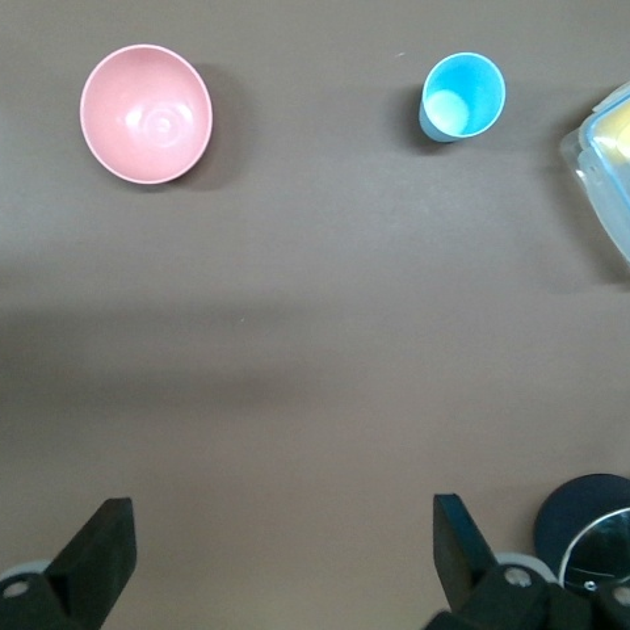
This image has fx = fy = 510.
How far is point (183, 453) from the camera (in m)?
0.620
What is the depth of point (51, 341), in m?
0.605
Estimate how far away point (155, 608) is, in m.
0.652
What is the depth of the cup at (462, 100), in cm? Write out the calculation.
Real size ≈ 9.0 cm
Endpoints: (462, 53), (462, 138)
Size in the image = 138 − 53 = 85 px
Depth = focal length × real size ÷ size in the image = 510 × 9.0 ÷ 85 = 54.0 cm
